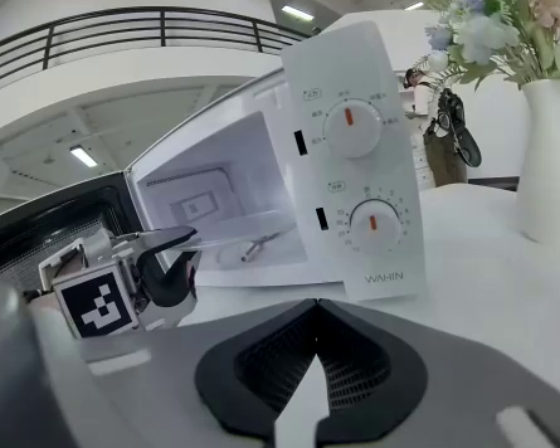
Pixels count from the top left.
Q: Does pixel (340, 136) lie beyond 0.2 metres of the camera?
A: no
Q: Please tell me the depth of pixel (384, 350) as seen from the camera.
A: 0.056 metres
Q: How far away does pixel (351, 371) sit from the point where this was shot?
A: 0.072 metres
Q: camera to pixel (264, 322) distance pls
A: 0.084 metres
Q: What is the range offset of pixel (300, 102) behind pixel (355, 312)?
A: 0.033 metres
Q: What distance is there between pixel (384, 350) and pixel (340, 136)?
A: 0.114 metres
